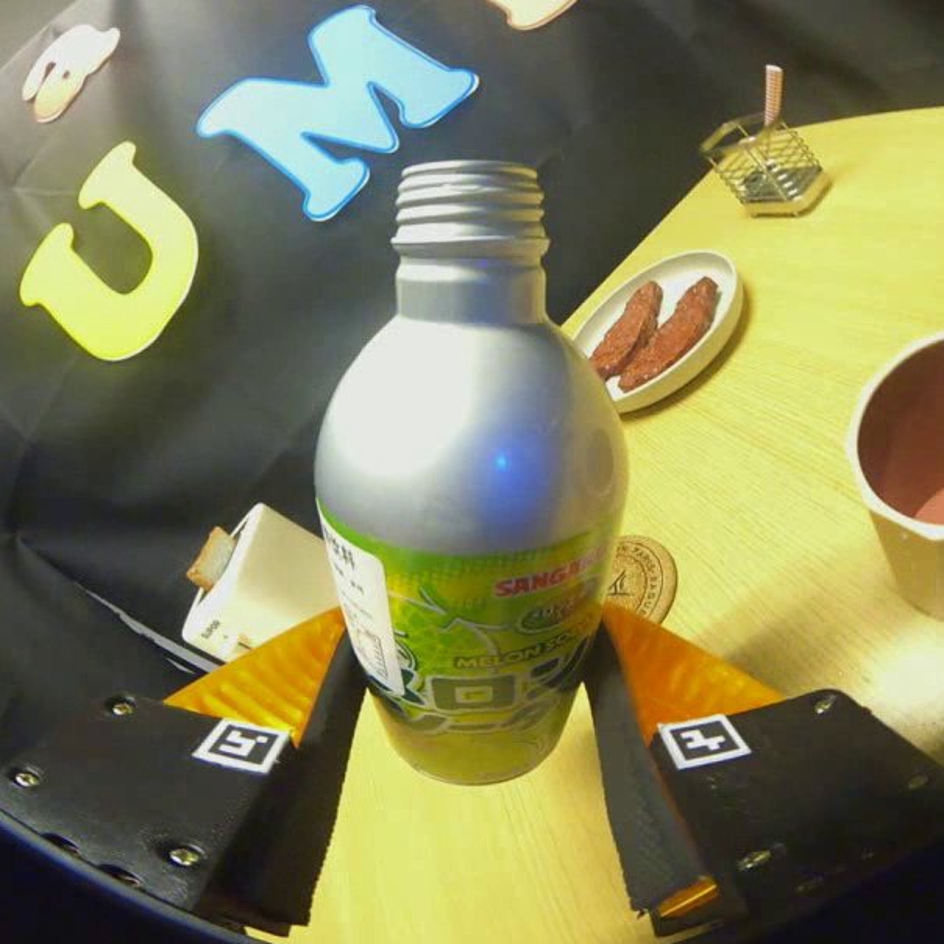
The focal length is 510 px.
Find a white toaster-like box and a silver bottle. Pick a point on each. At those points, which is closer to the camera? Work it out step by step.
White toaster-like box: at (259, 584), depth ≈ 40.8 cm
Silver bottle: at (470, 448), depth ≈ 7.9 cm
Depths: 7.9 < 40.8
Closer: silver bottle
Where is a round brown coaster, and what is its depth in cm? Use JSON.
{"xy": [646, 576], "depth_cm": 29.3}
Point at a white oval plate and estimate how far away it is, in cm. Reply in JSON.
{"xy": [663, 326], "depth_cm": 46.7}
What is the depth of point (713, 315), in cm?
42.6
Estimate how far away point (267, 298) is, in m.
0.651
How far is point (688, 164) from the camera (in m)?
0.718
